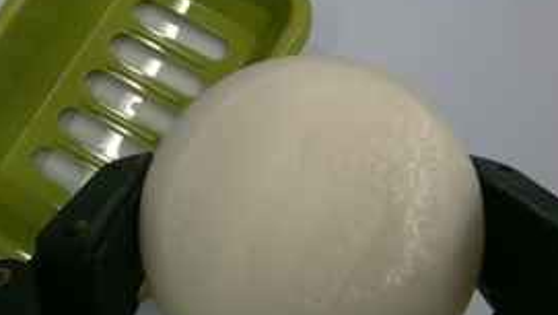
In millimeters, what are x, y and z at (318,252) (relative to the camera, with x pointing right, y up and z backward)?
(6, -16, -74)

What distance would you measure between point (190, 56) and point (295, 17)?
46 mm

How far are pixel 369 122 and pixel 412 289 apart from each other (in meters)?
0.029

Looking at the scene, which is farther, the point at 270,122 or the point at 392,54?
the point at 392,54

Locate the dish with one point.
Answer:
(13,101)

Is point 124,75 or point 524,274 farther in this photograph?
point 124,75

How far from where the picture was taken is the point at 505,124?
194 millimetres

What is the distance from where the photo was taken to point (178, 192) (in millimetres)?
77

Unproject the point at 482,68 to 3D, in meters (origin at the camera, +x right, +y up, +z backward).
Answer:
(0.089, 0.039, -0.198)

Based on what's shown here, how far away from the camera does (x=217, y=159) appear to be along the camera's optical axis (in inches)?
3.05

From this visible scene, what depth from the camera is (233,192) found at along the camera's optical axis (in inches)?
2.99

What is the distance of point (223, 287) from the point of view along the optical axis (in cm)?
7.3

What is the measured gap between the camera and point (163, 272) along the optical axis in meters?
0.076

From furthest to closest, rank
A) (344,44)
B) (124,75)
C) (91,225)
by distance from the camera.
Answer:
(344,44)
(124,75)
(91,225)

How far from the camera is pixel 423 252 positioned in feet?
0.247

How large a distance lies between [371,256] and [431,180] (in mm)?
17

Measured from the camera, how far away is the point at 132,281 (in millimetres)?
80
